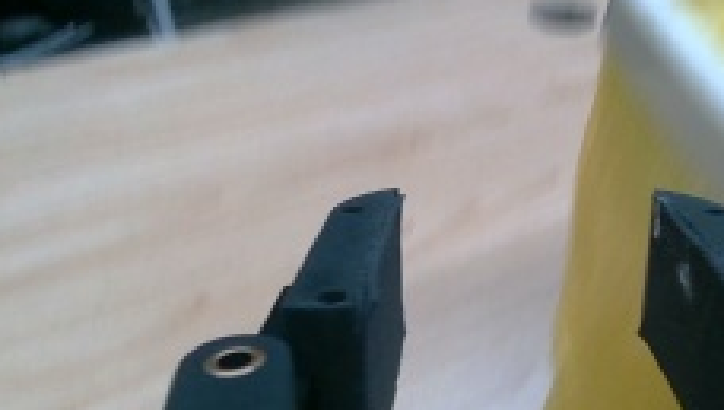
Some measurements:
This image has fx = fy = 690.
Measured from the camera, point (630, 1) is 14.7 cm away.
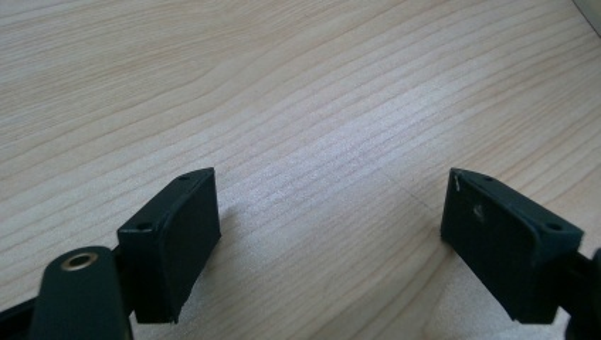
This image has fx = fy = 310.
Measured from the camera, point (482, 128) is 12.3 cm away.
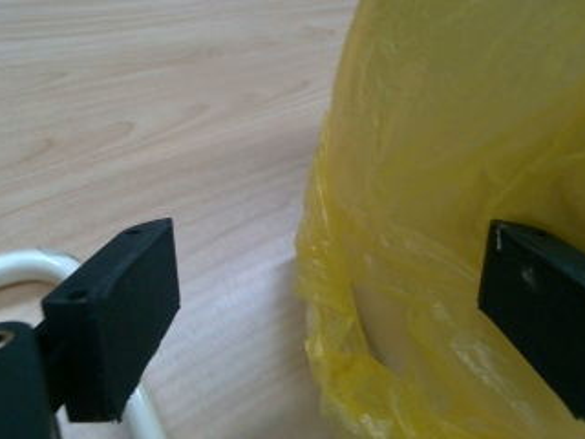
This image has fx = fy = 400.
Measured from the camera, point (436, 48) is 9.6 cm away.
